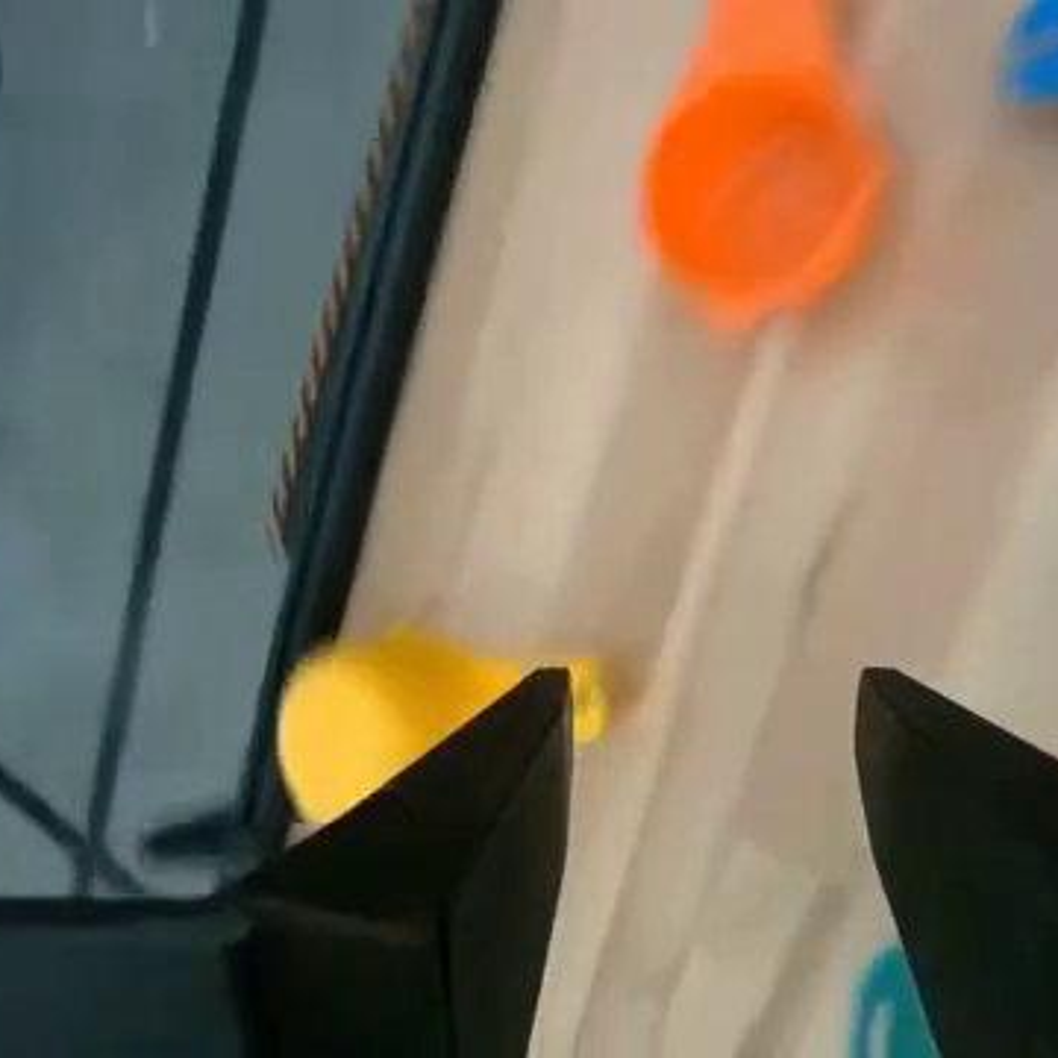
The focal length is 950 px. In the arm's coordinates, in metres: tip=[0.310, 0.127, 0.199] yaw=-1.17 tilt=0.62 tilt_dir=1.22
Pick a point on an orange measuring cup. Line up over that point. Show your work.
Orange measuring cup: pixel (768, 160)
Going straight down, the gripper lands at: (970, 634)
Offset right in the image ≈ -0.055 m
Offset up in the image ≈ 0.152 m
Image right, in the arm's axes = (cos(yaw), sin(yaw)) = (cos(-1.17), sin(-1.17)) = (0.390, -0.921)
Image up, in the arm's axes = (-sin(yaw), cos(yaw)) = (0.921, 0.390)
Move = offset right · image right + offset up · image up = -0.055 · (0.390, -0.921) + 0.152 · (0.921, 0.390) = (0.119, 0.110) m
New position = tip + move = (0.310, 0.127) + (0.119, 0.110) = (0.429, 0.237) m
Length of the move = √(0.119² + 0.110²) = 0.162 m
Lined up already (within 0.02 m)? 0.162 ≥ 0.02, so no
